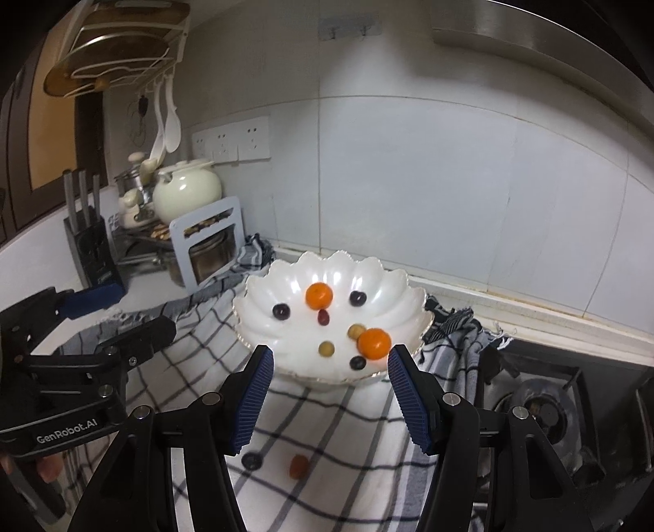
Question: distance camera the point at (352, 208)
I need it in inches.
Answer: approx. 17.4 in

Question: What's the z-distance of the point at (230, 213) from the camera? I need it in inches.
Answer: approx. 19.6 in

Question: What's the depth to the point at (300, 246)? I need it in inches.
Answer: approx. 20.9 in

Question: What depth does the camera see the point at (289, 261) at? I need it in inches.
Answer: approx. 21.3 in

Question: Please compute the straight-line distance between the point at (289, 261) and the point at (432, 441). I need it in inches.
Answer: approx. 19.8 in

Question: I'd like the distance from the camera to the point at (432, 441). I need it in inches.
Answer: approx. 2.4 in

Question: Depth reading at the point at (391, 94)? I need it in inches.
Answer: approx. 12.1 in

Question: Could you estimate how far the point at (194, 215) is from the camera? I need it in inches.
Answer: approx. 15.6 in

